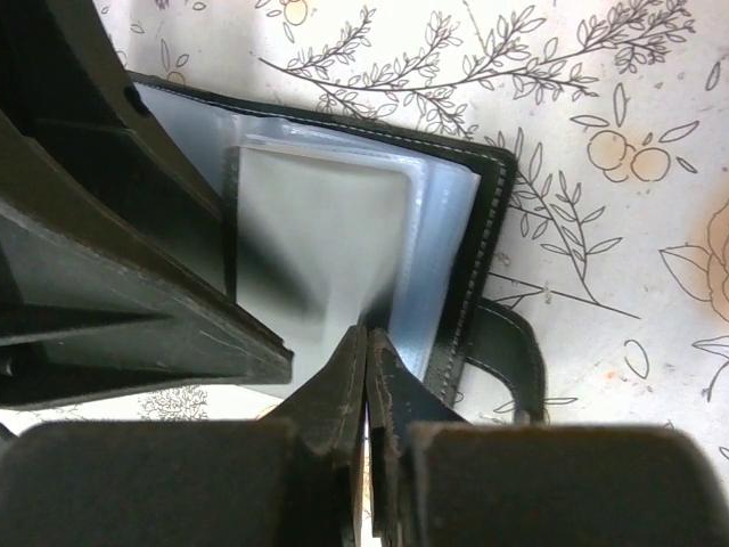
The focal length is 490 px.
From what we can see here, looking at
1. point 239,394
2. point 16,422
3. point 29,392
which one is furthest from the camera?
point 16,422

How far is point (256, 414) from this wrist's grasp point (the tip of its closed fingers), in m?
0.079

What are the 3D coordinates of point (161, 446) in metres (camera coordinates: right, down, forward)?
(-0.014, 0.012, 0.033)

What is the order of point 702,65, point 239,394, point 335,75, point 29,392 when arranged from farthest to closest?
point 239,394, point 335,75, point 29,392, point 702,65

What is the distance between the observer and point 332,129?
155 millimetres

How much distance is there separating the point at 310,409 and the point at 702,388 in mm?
103

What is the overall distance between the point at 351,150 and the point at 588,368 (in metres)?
0.089

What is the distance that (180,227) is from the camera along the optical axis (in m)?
0.151

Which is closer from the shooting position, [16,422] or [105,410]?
[105,410]

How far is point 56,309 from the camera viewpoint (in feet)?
0.411

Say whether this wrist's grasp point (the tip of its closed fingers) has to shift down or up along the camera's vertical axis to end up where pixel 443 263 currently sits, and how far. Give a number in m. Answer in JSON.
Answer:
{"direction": "up", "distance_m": 0.023}

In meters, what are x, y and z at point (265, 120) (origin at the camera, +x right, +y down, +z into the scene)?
(-0.030, -0.047, 0.152)

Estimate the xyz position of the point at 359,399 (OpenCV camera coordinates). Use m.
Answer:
(-0.001, 0.023, 0.091)

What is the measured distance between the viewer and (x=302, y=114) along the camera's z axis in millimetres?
161

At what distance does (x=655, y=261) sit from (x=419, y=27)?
8.9cm

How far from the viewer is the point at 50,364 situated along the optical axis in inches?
5.39

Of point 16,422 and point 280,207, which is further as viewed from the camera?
point 16,422

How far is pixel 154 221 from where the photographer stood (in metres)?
0.151

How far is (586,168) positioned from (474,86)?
0.037 m

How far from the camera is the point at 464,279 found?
0.465 feet

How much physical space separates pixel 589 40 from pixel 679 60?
21 mm

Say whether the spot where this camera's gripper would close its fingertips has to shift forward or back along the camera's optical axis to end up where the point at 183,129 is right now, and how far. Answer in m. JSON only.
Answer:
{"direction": "forward", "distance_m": 0.022}

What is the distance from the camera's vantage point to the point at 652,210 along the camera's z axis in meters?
0.120

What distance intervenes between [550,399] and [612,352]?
0.022 metres

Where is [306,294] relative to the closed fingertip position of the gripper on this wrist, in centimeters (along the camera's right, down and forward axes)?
(-1.9, -1.4, 0.3)

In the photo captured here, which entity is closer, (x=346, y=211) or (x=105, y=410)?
(x=346, y=211)

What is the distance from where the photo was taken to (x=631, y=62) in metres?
0.116
